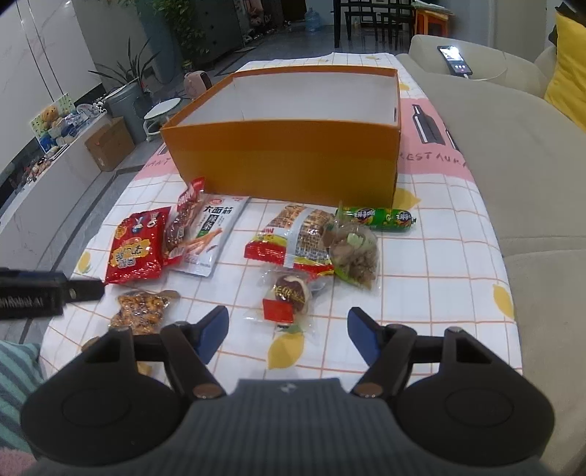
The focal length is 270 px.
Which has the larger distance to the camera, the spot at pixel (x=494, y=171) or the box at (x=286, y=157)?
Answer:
The spot at pixel (x=494, y=171)
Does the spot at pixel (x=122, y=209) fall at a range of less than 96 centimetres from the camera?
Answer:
Yes
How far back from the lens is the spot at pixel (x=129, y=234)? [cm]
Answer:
31.9 centimetres
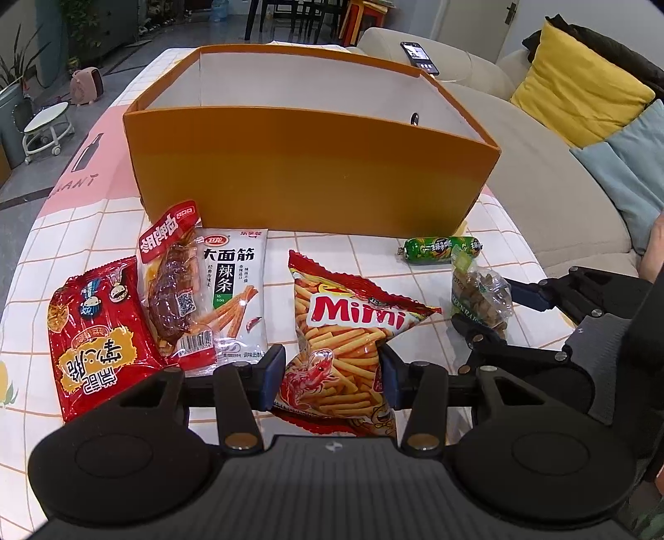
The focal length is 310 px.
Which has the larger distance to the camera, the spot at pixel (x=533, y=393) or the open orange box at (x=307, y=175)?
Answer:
The open orange box at (x=307, y=175)
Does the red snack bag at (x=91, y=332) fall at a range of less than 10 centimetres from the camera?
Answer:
No
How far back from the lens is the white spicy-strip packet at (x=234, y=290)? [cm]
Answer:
21.0 centimetres
